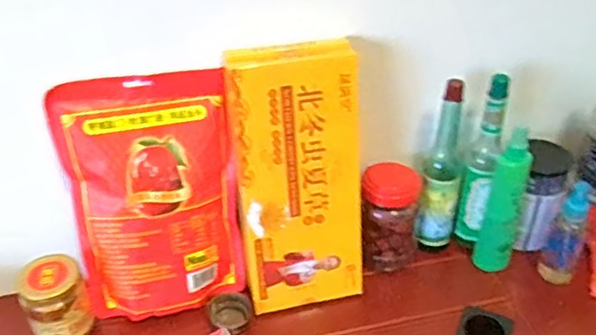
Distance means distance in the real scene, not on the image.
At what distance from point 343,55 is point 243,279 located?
0.298 m

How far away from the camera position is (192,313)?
70.9 centimetres

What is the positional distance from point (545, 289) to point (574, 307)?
3.9cm

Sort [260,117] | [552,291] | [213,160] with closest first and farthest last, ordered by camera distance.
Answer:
[260,117] < [213,160] < [552,291]

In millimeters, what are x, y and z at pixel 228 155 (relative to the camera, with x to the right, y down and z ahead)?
(-79, -14, 686)

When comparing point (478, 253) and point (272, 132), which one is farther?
point (478, 253)

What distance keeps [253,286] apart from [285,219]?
94mm

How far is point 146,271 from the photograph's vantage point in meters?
0.684

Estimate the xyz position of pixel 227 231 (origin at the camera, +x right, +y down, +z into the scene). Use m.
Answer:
(-0.084, 0.076, 0.726)

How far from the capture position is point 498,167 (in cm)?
70.0

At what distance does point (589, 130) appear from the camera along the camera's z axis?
75.3 cm

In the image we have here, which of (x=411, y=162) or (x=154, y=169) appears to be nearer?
(x=154, y=169)

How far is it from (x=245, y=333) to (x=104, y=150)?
26.3 centimetres

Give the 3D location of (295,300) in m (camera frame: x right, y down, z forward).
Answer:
(-0.002, 0.155, 0.708)

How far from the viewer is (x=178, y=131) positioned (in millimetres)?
660

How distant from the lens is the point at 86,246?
0.676 metres

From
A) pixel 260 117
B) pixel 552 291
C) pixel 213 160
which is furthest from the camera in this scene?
pixel 552 291

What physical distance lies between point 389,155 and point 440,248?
14.7 cm

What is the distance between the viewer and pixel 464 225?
0.788m

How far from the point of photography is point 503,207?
71.8 centimetres

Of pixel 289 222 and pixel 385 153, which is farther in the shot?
pixel 385 153

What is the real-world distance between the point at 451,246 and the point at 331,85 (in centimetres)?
31.8

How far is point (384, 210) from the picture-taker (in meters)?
0.720
